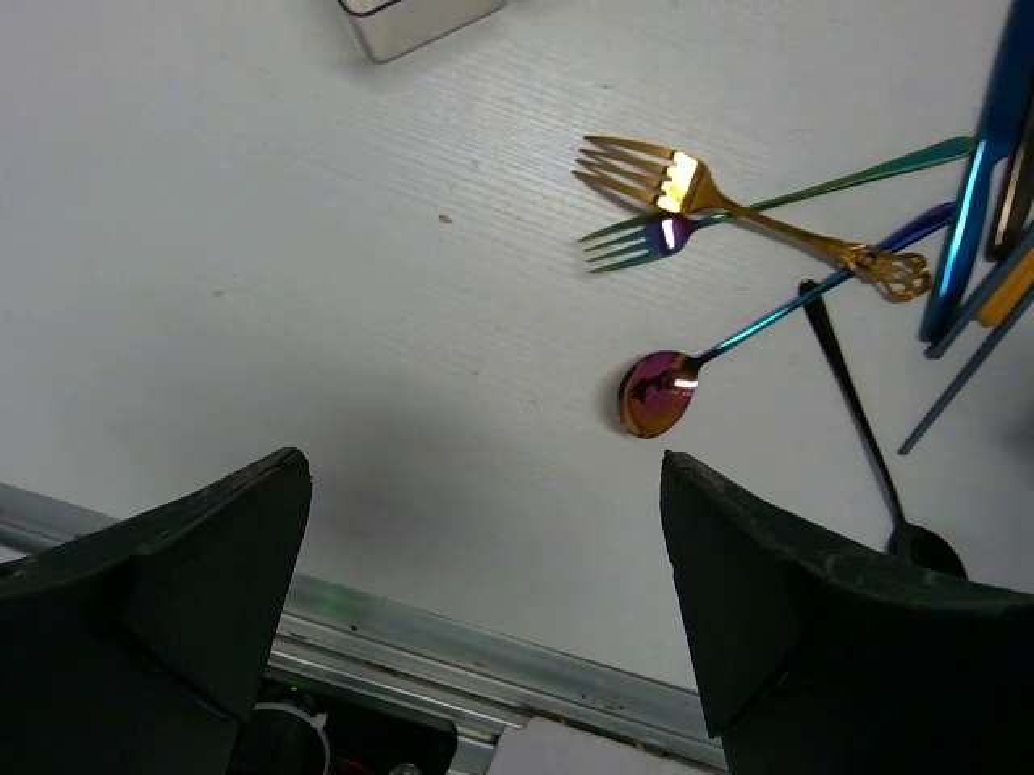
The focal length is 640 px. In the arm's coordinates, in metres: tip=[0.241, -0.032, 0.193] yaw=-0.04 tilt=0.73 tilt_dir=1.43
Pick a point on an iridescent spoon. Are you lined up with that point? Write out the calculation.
Iridescent spoon: at (658, 386)
Spot straight below the gripper: (464, 369)
Offset right in the picture ≈ 0.097 m
Offset up in the picture ≈ -0.006 m
Picture right, in the arm's axes = (cos(yaw), sin(yaw)) = (cos(-0.04), sin(-0.04)) = (0.999, -0.040)
Picture up, in the arm's axes = (-sin(yaw), cos(yaw)) = (0.040, 0.999)
Move = offset right × picture right + offset up × picture up = 0.097 × (0.999, -0.040) + (-0.006) × (0.040, 0.999) = (0.097, -0.010) m
Target = tip + move = (0.241, -0.032) + (0.097, -0.010) = (0.338, -0.042) m
Length of the move = √(0.097² + (-0.010)²) = 0.098 m
Lined up (within 0.02 m)? 0.098 ≥ 0.02, so no
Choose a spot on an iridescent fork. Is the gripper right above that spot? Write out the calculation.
Iridescent fork: at (648, 238)
Spot straight below the gripper: (464, 369)
Offset right in the picture ≈ 0.093 m
Offset up in the picture ≈ 0.068 m
Picture right, in the arm's axes = (cos(yaw), sin(yaw)) = (cos(-0.04), sin(-0.04)) = (0.999, -0.040)
Picture up, in the arm's axes = (-sin(yaw), cos(yaw)) = (0.040, 0.999)
Move = offset right × picture right + offset up × picture up = 0.093 × (0.999, -0.040) + 0.068 × (0.040, 0.999) = (0.096, 0.064) m
Target = tip + move = (0.241, -0.032) + (0.096, 0.064) = (0.337, 0.032) m
Length of the move = √(0.096² + 0.064²) = 0.115 m
Lined up (within 0.02 m)? 0.115 ≥ 0.02, so no
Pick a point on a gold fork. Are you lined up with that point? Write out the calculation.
Gold fork: at (676, 184)
Spot straight below the gripper: (464, 369)
Offset right in the picture ≈ 0.103 m
Offset up in the picture ≈ 0.092 m
Picture right, in the arm's axes = (cos(yaw), sin(yaw)) = (cos(-0.04), sin(-0.04)) = (0.999, -0.040)
Picture up, in the arm's axes = (-sin(yaw), cos(yaw)) = (0.040, 0.999)
Move = offset right × picture right + offset up × picture up = 0.103 × (0.999, -0.040) + 0.092 × (0.040, 0.999) = (0.107, 0.088) m
Target = tip + move = (0.241, -0.032) + (0.107, 0.088) = (0.348, 0.056) m
Length of the move = √(0.107² + 0.088²) = 0.139 m
Lined up (within 0.02 m)? 0.139 ≥ 0.02, so no
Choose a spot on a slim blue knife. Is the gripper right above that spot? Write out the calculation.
Slim blue knife: at (999, 128)
Spot straight below the gripper: (464, 369)
Offset right in the picture ≈ 0.273 m
Offset up in the picture ≈ 0.124 m
Picture right, in the arm's axes = (cos(yaw), sin(yaw)) = (cos(-0.04), sin(-0.04)) = (0.999, -0.040)
Picture up, in the arm's axes = (-sin(yaw), cos(yaw)) = (0.040, 0.999)
Move = offset right × picture right + offset up × picture up = 0.273 × (0.999, -0.040) + 0.124 × (0.040, 0.999) = (0.278, 0.113) m
Target = tip + move = (0.241, -0.032) + (0.278, 0.113) = (0.519, 0.081) m
Length of the move = √(0.278² + 0.113²) = 0.300 m
Lined up (within 0.02 m)? 0.300 ≥ 0.02, so no
